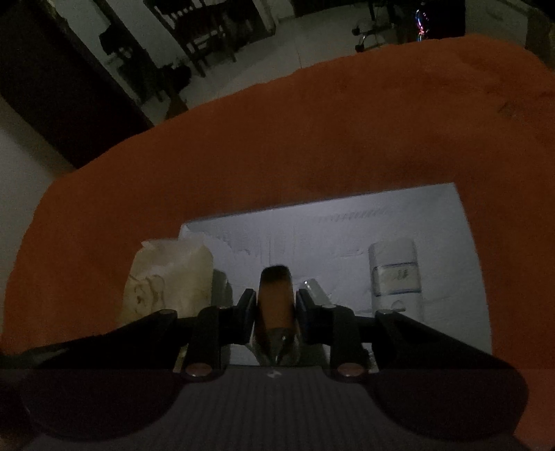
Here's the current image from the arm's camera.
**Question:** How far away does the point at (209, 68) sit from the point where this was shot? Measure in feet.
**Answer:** 7

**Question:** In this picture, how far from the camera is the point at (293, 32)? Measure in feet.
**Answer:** 6

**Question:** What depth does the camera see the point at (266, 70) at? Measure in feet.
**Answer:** 6

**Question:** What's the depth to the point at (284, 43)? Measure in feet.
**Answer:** 6

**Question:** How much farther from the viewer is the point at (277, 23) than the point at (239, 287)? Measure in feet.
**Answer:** 6

